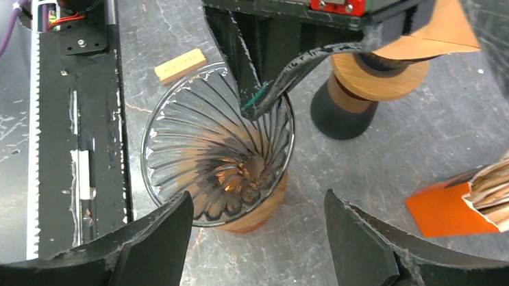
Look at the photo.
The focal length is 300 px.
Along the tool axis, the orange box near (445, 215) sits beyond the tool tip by 8.1 cm.
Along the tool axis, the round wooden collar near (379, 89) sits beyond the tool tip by 15.8 cm.
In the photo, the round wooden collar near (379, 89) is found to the right of the gripper.
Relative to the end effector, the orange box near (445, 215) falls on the right.
